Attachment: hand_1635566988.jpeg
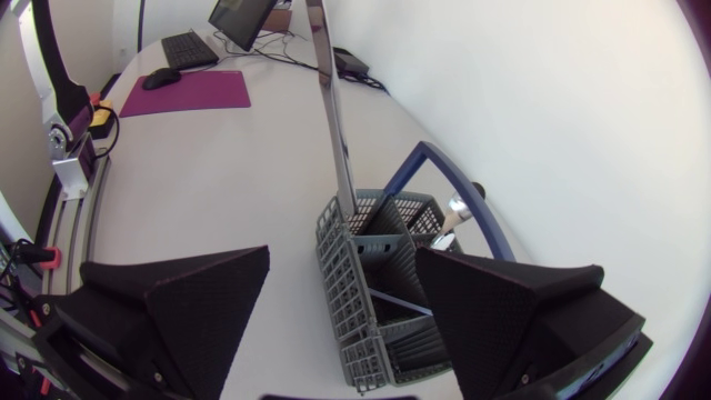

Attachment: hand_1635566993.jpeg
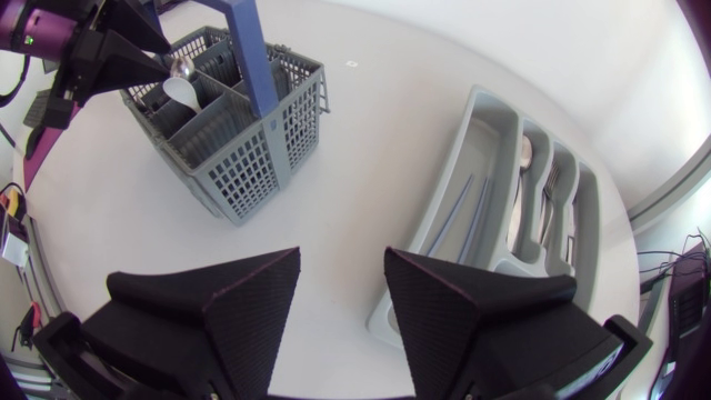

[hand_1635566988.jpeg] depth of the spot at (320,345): 26 cm
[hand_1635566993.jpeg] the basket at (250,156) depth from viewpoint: 20 cm
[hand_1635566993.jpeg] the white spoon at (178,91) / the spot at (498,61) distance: 66 cm
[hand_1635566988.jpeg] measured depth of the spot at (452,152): 75 cm
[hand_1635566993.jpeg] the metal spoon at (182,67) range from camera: 19 cm
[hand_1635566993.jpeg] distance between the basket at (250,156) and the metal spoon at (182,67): 13 cm
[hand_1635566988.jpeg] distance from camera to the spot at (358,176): 52 cm
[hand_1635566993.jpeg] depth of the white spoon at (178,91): 19 cm
